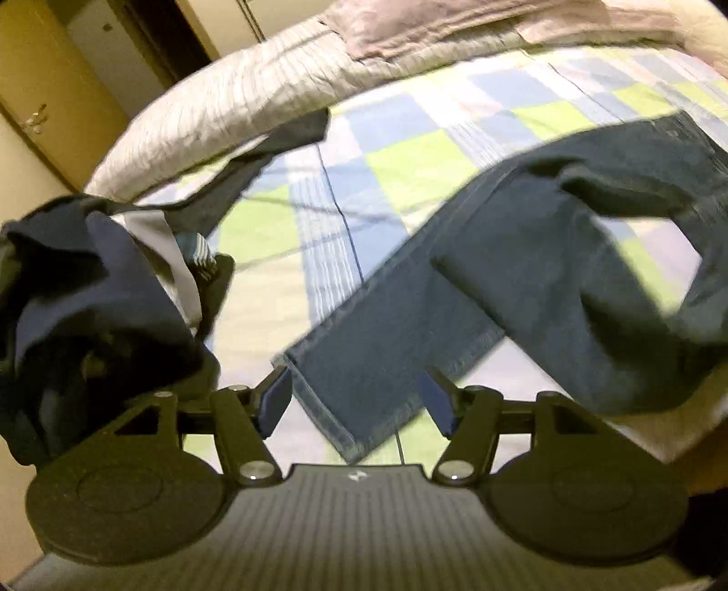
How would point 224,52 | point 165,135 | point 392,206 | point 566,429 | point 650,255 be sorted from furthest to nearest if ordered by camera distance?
point 224,52, point 165,135, point 392,206, point 650,255, point 566,429

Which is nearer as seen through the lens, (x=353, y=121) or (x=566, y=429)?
(x=566, y=429)

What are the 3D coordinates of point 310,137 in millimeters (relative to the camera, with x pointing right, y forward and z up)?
(-106, 632, 342)

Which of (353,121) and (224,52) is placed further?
(224,52)

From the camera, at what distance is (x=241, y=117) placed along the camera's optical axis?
0.626 meters

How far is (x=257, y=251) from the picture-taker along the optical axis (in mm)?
535

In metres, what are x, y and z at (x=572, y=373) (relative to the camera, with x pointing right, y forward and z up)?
(0.216, 0.300, -0.071)

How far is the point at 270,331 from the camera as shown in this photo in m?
0.449

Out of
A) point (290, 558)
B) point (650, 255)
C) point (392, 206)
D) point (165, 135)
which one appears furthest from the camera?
point (165, 135)

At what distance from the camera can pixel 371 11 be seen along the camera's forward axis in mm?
580

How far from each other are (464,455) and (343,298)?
0.376 meters

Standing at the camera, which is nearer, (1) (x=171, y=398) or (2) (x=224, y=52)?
(1) (x=171, y=398)

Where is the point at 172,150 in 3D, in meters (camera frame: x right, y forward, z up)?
(-0.431, 0.629, 0.350)

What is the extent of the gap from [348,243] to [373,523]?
453 millimetres

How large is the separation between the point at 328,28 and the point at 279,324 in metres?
0.895

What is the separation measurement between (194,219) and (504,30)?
86.5cm

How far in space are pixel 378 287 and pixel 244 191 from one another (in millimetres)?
389

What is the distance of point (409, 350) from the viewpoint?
1.230ft

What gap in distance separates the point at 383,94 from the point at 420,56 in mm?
132

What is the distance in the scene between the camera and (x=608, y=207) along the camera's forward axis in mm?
380

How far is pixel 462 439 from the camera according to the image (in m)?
0.075

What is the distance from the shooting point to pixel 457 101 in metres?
0.593

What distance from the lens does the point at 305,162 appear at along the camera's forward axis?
0.617 m
